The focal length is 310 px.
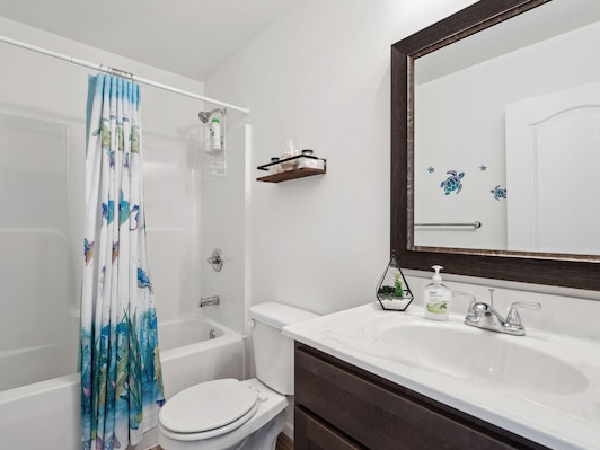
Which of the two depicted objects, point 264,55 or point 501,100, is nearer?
point 501,100

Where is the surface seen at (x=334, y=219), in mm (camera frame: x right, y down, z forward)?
(166, -27, 1491)

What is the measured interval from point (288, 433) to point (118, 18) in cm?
258

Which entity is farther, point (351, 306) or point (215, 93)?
point (215, 93)

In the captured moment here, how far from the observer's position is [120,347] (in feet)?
4.82

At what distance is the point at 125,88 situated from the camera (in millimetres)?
1578

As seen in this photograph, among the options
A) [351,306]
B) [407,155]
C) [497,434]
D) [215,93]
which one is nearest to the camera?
[497,434]

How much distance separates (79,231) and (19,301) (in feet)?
1.71

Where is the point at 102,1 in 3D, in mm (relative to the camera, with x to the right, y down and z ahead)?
(-1092, -1233, 1712)

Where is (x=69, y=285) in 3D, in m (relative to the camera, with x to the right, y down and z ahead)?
(-1.53, 0.40, 2.06)

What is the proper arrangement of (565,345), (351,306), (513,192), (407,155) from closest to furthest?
(565,345) < (513,192) < (407,155) < (351,306)

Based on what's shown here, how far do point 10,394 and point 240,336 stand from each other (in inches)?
41.9

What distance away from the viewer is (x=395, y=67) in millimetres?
1229

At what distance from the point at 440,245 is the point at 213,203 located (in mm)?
1784

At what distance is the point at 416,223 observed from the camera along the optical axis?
1.17 m

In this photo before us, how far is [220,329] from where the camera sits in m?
2.12

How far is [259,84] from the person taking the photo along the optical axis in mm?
2016

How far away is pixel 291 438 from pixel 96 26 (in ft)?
8.80

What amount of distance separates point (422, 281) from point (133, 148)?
1.50 m

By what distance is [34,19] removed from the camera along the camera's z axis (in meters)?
1.88

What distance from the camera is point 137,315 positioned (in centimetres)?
153

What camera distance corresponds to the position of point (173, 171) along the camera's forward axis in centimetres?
251

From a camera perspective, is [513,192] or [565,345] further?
[513,192]
